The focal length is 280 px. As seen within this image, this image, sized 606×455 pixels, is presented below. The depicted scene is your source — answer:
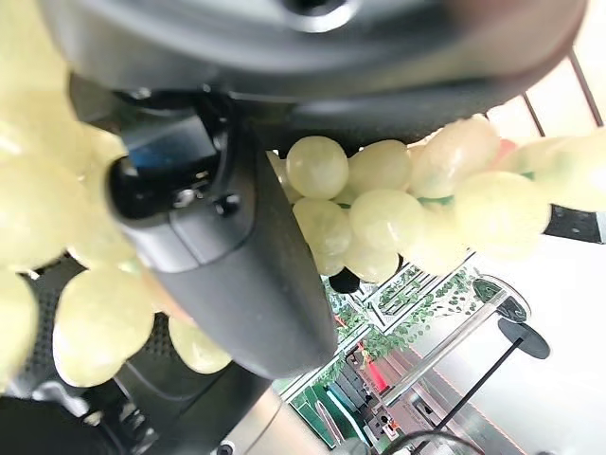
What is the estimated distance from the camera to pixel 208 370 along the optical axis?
92 mm

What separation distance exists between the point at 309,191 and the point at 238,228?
4.4 centimetres

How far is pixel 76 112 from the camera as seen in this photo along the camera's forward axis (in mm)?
61

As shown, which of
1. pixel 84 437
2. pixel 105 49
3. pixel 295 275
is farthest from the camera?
pixel 84 437

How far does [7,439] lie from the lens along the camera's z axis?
3.35 inches

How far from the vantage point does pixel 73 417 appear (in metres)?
0.107

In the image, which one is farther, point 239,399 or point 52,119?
point 239,399

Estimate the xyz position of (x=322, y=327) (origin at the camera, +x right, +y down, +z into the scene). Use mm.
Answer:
(7, 29, 90)

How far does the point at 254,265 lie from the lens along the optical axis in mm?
62

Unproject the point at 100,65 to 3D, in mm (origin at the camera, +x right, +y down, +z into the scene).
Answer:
(-37, -31, 53)

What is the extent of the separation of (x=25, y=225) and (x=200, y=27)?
6.4cm

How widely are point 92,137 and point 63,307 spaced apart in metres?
0.049

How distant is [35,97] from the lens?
0.071m

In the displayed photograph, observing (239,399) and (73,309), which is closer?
(73,309)

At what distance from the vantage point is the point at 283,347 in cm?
8.0

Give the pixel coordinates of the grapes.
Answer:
(379, 208)

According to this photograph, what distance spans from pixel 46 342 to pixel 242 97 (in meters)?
0.141

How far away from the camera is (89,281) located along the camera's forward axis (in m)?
0.087
